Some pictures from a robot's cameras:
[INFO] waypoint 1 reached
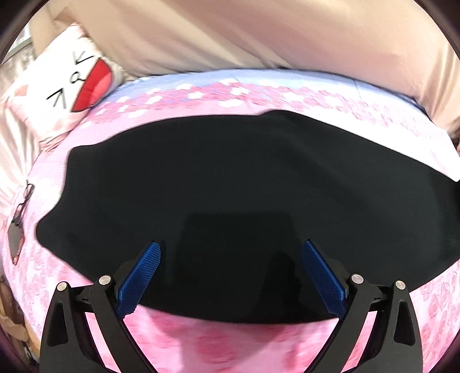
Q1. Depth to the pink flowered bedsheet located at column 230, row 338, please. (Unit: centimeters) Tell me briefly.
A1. The pink flowered bedsheet located at column 230, row 338 sits about 10.3 centimetres away.

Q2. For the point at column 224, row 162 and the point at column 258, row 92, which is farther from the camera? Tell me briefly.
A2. The point at column 258, row 92 is further away.

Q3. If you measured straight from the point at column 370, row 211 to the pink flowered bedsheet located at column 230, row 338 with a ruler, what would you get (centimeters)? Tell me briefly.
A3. My estimate is 17.5 centimetres.

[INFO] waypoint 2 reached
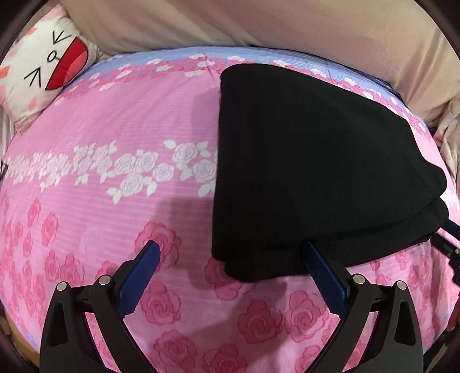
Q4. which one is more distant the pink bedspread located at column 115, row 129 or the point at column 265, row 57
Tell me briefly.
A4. The point at column 265, row 57 is farther.

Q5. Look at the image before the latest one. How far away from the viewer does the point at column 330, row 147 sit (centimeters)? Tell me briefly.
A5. 19.0 centimetres from the camera.

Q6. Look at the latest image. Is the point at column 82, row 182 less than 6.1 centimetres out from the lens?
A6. no

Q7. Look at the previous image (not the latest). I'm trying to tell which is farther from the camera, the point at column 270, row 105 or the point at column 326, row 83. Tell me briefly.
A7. Looks like the point at column 326, row 83.

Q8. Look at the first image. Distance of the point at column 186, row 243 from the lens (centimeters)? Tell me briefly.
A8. Maybe 14.1 centimetres.

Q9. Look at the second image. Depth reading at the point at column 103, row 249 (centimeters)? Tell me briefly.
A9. That's 11.4 centimetres.

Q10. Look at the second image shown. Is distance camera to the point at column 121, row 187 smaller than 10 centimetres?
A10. no

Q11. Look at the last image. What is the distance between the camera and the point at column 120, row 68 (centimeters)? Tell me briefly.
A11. Close to 31.0 centimetres.

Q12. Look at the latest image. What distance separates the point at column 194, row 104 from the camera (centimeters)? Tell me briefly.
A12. It's 21.0 centimetres away.

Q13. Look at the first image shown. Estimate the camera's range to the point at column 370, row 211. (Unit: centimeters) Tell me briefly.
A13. Estimated at 14.1 centimetres.

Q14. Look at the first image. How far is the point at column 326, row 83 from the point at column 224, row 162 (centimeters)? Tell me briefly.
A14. About 36.6 centimetres, straight-line.

